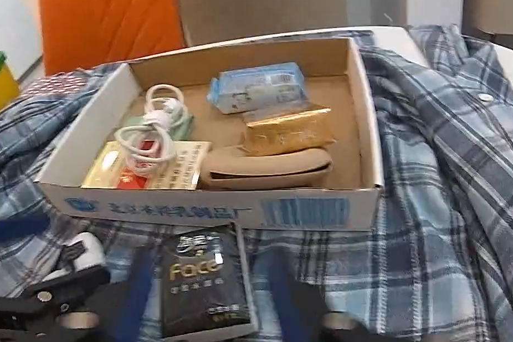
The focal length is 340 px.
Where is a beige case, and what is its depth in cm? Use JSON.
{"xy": [265, 172], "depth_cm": 17.4}
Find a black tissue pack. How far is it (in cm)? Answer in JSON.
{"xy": [205, 281], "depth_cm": 16.7}
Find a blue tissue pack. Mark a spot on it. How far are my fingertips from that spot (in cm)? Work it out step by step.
Where the fingertips would meet: pixel (212, 261), depth ≈ 12.9 cm
Blue tissue pack: pixel (258, 87), depth ≈ 28.0 cm
Ahead = object depth − fingertip depth = 28.0 − 12.9 = 15.1 cm
Right of the fingertips ≈ 4.0 cm
Down from the fingertips ≈ -10.4 cm
Straight-line distance = √(ahead² + right² + down²) = √(15.1² + 4.0² + (-10.4)²) = 18.8 cm
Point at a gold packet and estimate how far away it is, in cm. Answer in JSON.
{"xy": [287, 131], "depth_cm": 18.9}
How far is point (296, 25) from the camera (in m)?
0.97
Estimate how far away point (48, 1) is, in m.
0.57
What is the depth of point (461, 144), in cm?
17.2
